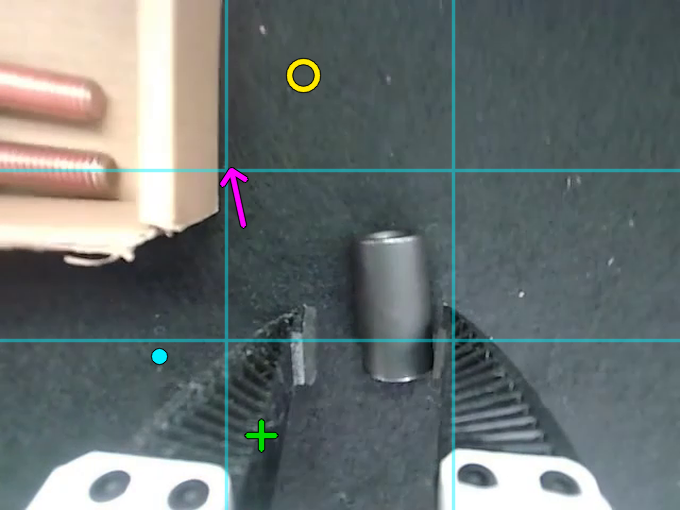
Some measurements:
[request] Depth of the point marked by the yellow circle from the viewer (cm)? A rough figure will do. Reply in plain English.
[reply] The point marked by the yellow circle sits about 13 cm away.
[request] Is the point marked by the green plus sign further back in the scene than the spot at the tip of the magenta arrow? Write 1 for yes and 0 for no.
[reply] 0
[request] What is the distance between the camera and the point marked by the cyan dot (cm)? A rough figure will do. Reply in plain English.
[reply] Maybe 15 cm.
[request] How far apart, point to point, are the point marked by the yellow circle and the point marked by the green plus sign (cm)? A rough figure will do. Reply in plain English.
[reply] Roughly 9 cm.
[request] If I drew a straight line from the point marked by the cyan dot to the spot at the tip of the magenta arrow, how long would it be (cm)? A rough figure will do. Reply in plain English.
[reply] Best guess: 6 cm.
